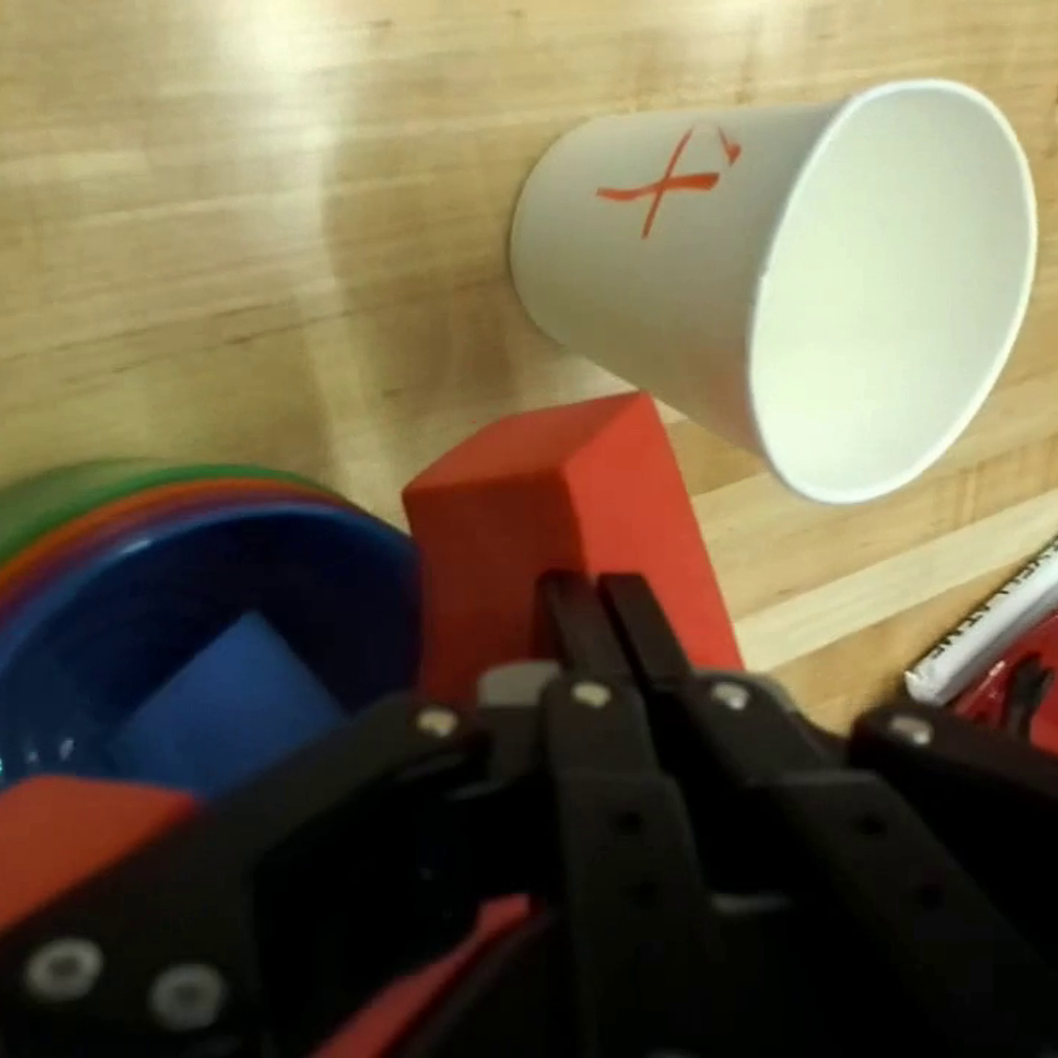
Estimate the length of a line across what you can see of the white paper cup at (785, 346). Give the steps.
Physical size ≈ 7.2 cm
Edge pixels: (758, 108), (803, 494)
Apparent size = √((803 − 758)² + (494 − 108)²) = 389 px
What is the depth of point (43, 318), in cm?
21.2
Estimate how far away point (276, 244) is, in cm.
23.0
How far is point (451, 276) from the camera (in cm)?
25.4
